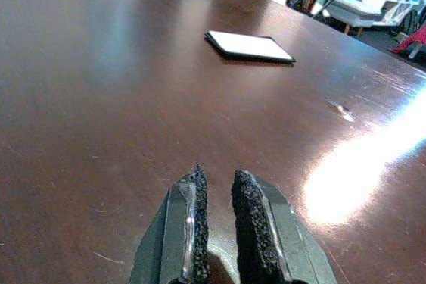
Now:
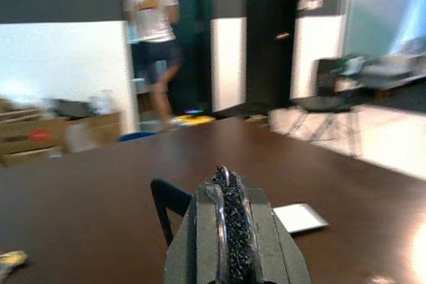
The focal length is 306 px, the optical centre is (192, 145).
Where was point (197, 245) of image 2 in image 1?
on the gripper
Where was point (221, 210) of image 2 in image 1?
on the gripper
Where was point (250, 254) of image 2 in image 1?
on the gripper
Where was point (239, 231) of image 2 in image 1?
on the gripper
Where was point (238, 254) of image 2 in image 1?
on the gripper
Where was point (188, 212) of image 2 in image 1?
on the gripper
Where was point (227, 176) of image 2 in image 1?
on the gripper
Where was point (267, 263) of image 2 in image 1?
on the gripper
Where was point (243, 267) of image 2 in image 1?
on the gripper
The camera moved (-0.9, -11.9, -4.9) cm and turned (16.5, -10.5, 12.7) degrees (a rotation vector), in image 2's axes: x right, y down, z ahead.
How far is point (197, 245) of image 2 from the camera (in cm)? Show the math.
Same point in image 1: it moves with the camera, so can't triangulate
Depth by eye ≈ 7.4 cm
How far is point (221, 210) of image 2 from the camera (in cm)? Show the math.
Same point in image 1: it moves with the camera, so can't triangulate
Depth by eye ≈ 8.5 cm
